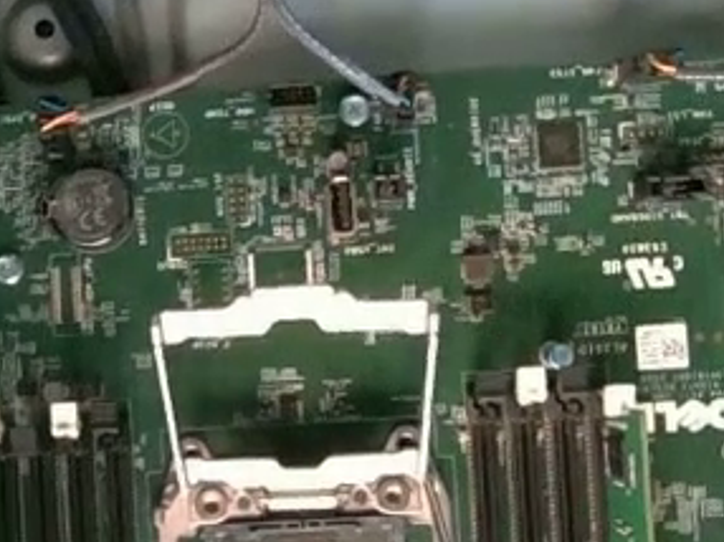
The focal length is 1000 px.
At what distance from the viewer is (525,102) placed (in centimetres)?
27.1

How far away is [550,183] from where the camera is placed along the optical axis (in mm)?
269

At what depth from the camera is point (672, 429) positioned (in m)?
0.265

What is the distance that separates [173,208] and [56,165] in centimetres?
3.4

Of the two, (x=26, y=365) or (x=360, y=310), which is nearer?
(x=360, y=310)

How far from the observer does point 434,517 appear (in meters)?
0.250

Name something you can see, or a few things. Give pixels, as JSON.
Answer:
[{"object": "cpu cover", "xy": [289, 310]}]

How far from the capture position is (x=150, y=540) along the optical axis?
254 millimetres

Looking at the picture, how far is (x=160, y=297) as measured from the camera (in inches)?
10.28

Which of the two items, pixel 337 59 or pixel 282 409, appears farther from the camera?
pixel 282 409

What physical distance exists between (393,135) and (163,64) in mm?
70

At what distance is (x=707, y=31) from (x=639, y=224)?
0.201 feet

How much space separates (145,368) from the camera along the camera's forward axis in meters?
0.259

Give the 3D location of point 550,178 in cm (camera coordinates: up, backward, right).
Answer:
(2.4, -26.9, 4.8)

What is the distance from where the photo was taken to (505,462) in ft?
0.851

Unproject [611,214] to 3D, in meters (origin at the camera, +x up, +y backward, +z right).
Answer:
(0.014, -0.269, 0.063)

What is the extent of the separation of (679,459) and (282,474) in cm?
10.2
